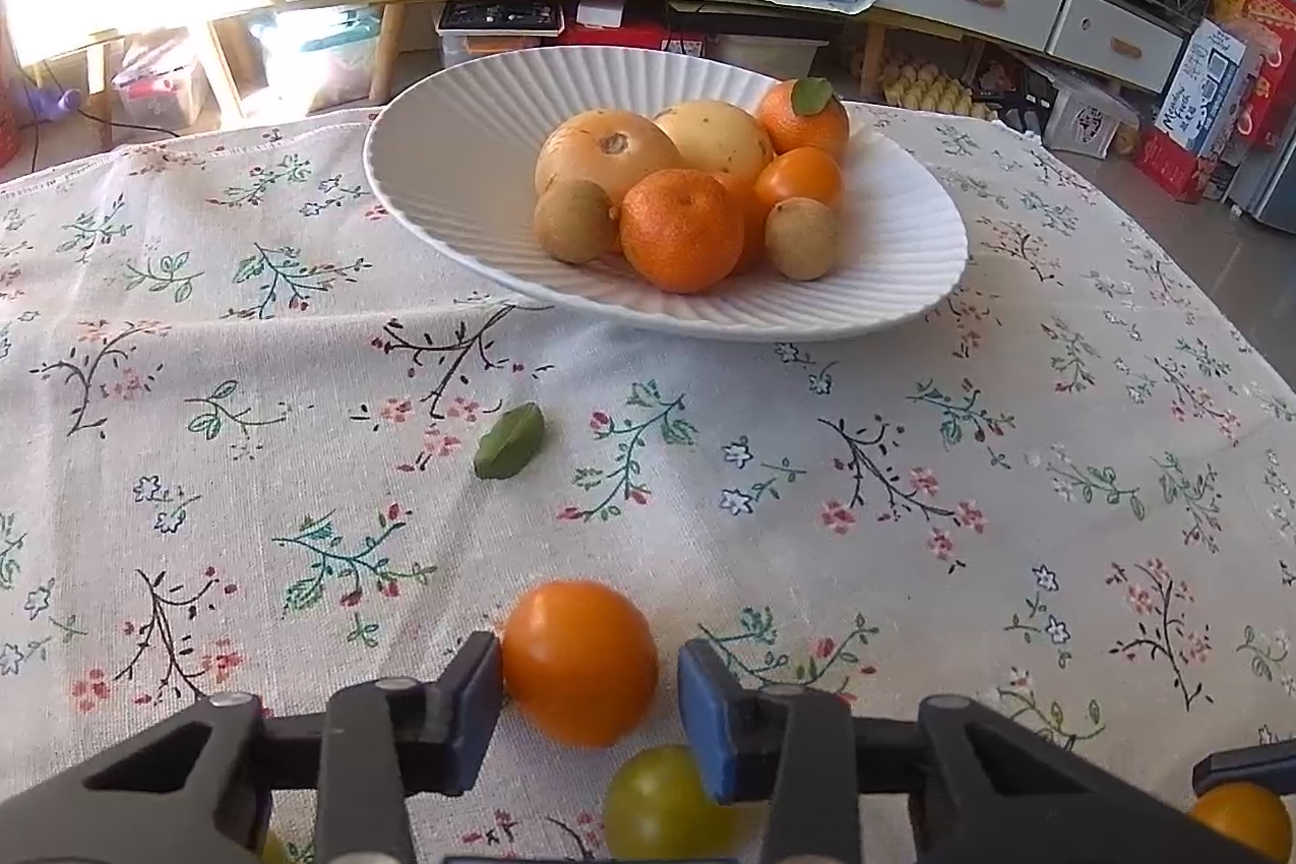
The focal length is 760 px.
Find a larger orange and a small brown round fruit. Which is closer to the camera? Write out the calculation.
Larger orange: at (580, 653), depth ≈ 14.7 cm
Small brown round fruit: at (574, 222), depth ≈ 21.2 cm
Compare the depths: 14.7 < 21.2
Answer: larger orange
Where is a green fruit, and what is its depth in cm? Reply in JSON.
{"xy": [660, 813], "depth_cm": 13.1}
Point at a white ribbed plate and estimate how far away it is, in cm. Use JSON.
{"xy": [450, 152], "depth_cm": 24.9}
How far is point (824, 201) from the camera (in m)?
0.242
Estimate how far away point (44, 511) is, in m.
0.177
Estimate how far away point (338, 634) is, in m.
0.170
